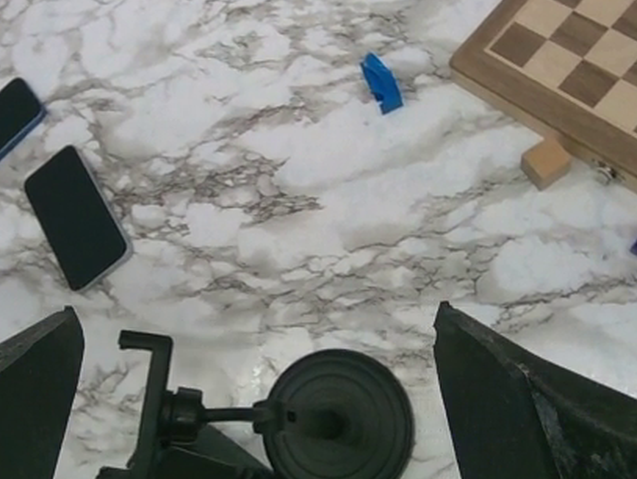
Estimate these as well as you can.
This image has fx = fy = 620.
Ranking pixel (93, 107) and pixel (249, 223) by depth, the farther comes out as pixel (93, 107).
Measured from the camera, the farther of pixel (125, 284) and pixel (561, 152) is pixel (125, 284).
The distance between the lens and pixel (22, 238) is 592 mm.
Pixel (215, 39) is at a depth of 602 mm.
Pixel (295, 49) is at a depth of 571 mm.
Straight-line distance, pixel (93, 107) to pixel (215, 39): 145 mm.
